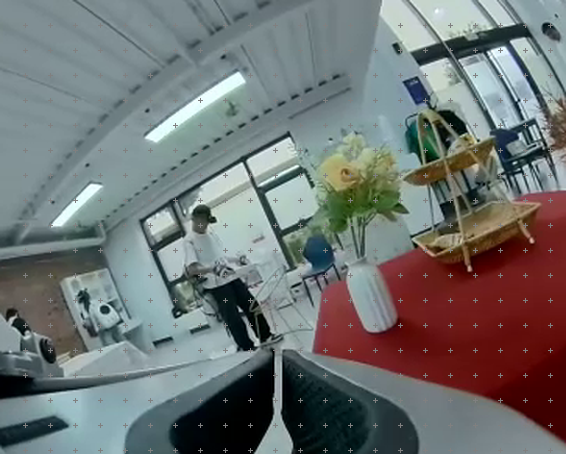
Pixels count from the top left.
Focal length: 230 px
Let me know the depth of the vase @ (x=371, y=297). The camera is 0.35 metres from the vase @ (x=371, y=297).
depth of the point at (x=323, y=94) Roughly 3.43 metres.
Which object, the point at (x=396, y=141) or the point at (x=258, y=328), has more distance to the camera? The point at (x=396, y=141) is deeper.
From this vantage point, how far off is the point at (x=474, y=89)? About 3.17 metres from the camera.
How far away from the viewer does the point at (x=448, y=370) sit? It's roughly 0.20 metres from the lens.
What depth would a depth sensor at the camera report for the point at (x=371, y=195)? About 0.31 metres from the camera.
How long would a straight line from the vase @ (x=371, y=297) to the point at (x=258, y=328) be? Just about 2.15 metres.
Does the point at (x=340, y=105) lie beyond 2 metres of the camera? Yes.
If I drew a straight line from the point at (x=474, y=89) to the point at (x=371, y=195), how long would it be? Best guess: 4.95 metres.
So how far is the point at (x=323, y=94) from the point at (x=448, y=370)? Approximately 3.96 metres.
